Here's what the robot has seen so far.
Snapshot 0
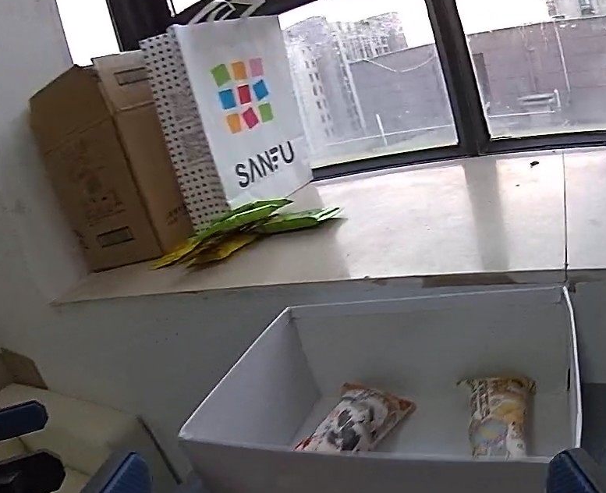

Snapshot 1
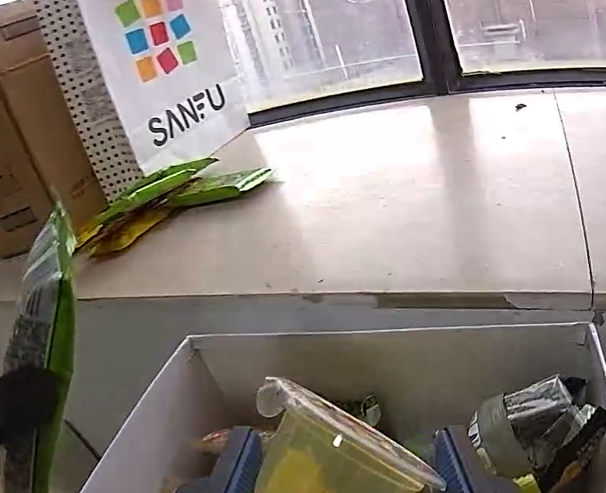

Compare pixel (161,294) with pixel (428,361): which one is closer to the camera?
pixel (428,361)

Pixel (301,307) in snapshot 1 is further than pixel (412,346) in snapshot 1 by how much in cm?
6 cm

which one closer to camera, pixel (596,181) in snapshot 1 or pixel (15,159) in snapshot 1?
pixel (596,181) in snapshot 1

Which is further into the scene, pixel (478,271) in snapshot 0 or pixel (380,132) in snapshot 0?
pixel (380,132) in snapshot 0

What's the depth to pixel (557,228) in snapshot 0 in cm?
47 cm

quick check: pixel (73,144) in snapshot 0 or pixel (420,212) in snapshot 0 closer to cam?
pixel (420,212) in snapshot 0

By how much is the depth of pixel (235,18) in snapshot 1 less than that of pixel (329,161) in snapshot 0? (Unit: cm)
27 cm

